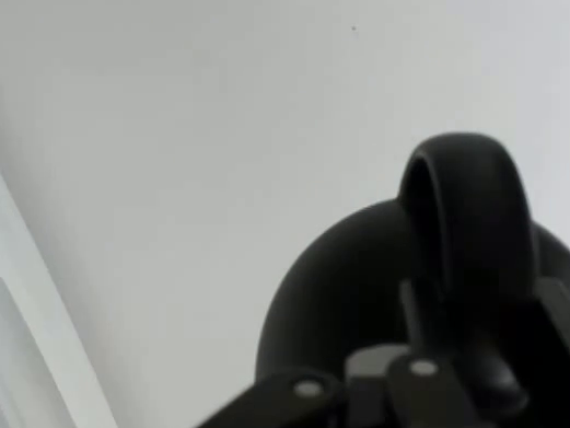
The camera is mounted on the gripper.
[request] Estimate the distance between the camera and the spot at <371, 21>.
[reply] 42.8 centimetres
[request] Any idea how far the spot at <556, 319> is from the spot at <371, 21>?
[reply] 31.0 centimetres
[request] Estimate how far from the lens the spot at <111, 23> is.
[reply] 41.7 centimetres
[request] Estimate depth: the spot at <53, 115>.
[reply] 42.7 centimetres
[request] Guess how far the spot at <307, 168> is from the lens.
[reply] 44.7 centimetres
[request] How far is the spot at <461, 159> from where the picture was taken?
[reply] 17.1 centimetres
